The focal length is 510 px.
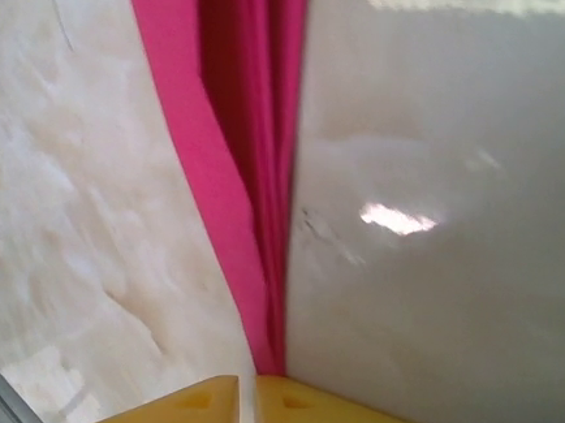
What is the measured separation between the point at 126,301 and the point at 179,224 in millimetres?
32

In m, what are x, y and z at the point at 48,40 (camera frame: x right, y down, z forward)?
(-0.051, -0.038, 0.108)

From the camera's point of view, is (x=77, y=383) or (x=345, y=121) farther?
(x=77, y=383)

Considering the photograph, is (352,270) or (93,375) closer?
(352,270)

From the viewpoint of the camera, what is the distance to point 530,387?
5.8 centimetres

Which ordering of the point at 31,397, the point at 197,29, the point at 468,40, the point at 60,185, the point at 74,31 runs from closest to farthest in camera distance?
the point at 468,40 → the point at 197,29 → the point at 74,31 → the point at 60,185 → the point at 31,397

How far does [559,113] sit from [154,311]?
84mm

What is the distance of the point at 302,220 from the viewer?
0.242 ft

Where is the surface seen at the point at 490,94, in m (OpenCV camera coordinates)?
(0.021, -0.012, 0.053)

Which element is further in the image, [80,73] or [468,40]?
[80,73]

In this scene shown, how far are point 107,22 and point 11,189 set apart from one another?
0.250 feet

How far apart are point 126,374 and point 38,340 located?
5.6 cm

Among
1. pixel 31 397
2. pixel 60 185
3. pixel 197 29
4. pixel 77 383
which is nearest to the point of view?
pixel 197 29

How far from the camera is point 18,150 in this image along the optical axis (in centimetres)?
13.4

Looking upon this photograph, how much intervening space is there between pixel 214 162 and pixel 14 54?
0.243 feet

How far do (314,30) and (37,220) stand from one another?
0.345 ft

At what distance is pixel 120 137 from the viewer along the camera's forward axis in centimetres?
9.9

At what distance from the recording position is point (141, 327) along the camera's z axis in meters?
0.112

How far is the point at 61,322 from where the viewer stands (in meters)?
0.144

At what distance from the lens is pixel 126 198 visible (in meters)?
0.103

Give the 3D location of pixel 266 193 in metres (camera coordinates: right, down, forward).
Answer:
(-0.003, -0.003, 0.076)

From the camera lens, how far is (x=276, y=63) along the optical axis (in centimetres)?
6.8

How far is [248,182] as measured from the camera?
78mm
